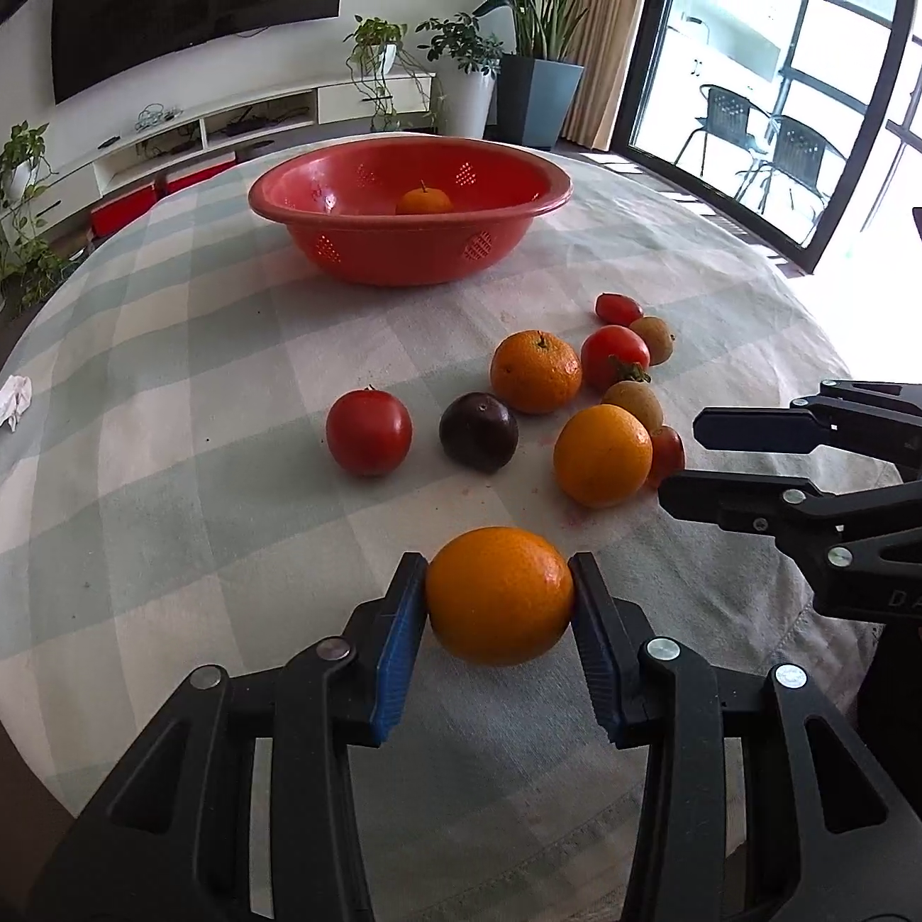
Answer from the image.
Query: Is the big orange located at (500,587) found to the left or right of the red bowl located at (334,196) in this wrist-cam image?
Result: right
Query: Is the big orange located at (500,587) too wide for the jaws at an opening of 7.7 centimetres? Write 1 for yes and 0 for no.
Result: 0
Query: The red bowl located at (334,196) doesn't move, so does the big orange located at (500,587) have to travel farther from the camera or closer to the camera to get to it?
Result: farther
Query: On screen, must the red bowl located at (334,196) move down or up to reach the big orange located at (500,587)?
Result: down
